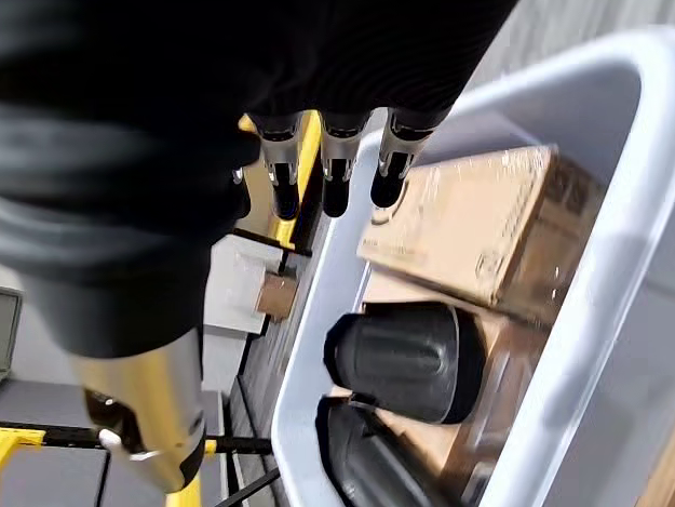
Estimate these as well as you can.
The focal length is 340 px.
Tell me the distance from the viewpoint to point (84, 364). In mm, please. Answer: 57 mm.
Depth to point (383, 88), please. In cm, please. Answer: 8.5 cm.
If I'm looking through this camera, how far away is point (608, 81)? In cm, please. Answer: 23.8 cm.
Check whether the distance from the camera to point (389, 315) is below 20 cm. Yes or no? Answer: No.
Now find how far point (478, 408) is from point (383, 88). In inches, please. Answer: 12.4 in.
